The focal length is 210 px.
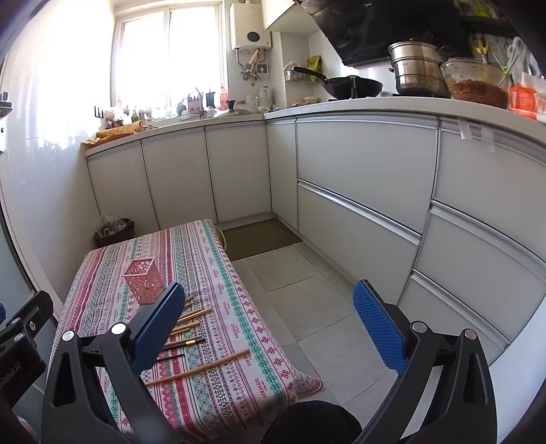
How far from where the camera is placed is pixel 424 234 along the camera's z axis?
1.549ft

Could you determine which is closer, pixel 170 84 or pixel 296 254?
pixel 296 254

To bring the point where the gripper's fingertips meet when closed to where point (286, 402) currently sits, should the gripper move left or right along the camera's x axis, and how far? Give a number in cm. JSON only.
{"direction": "right", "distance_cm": 2.8}

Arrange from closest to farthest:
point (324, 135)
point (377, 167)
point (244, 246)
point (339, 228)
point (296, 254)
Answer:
1. point (377, 167)
2. point (324, 135)
3. point (339, 228)
4. point (296, 254)
5. point (244, 246)

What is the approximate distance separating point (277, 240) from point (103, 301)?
3.440ft

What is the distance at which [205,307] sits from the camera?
0.457m

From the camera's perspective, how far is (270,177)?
4.748ft

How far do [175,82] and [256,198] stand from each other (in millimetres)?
1342

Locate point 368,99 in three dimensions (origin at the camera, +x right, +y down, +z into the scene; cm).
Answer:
(29.8, -38.0, 49.8)

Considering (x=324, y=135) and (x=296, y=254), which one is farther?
(x=296, y=254)

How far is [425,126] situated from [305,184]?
703 mm

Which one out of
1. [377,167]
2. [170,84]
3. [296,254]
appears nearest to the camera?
[377,167]

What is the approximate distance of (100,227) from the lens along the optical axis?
1.008 metres

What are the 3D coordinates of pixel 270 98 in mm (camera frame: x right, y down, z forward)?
(12, -1111, 1595)

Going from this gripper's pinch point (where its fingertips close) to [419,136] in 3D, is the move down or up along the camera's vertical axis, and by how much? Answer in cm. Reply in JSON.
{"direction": "up", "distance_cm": 26.8}

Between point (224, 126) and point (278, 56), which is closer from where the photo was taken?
point (224, 126)

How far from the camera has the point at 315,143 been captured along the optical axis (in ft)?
2.833

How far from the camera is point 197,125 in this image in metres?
1.118

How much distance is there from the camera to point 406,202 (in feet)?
1.680

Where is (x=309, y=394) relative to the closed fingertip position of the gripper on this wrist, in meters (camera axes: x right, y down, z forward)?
(0.088, 0.342, 0.223)

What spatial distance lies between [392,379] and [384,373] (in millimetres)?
40

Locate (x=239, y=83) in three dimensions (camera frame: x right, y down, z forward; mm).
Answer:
(-265, -1273, 1556)

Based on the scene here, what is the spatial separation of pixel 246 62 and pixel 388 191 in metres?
1.705

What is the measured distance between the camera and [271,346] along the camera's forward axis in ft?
1.170

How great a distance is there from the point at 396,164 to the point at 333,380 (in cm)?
69.3

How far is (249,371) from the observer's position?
307 millimetres

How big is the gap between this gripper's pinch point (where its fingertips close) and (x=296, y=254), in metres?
1.076
